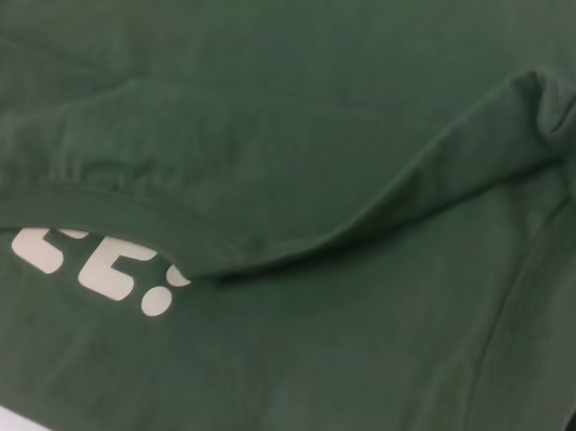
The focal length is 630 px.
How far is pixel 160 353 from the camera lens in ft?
0.845

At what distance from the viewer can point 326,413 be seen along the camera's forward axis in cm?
22.8

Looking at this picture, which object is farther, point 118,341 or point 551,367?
point 118,341

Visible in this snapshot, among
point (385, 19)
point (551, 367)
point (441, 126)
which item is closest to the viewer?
point (551, 367)

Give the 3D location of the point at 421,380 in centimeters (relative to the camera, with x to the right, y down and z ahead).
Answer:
(4.7, 5.9, 22.7)

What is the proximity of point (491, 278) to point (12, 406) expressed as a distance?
197mm

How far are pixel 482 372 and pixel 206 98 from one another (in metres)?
0.196

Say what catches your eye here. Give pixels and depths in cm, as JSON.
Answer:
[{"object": "lettering", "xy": [102, 265], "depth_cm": 29.0}, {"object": "shirt", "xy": [312, 118], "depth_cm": 31.1}]

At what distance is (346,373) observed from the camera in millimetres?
235

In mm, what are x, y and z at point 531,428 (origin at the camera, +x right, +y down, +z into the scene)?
(81, 71, 213)

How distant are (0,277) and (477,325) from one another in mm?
215

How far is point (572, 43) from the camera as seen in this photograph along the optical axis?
11.83 inches

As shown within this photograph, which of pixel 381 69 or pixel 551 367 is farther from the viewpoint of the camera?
pixel 381 69

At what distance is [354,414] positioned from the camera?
22.6 cm

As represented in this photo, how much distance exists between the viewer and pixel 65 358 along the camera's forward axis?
0.267m

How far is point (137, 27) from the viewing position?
1.267ft

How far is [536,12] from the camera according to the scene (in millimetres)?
317

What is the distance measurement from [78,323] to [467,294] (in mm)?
163
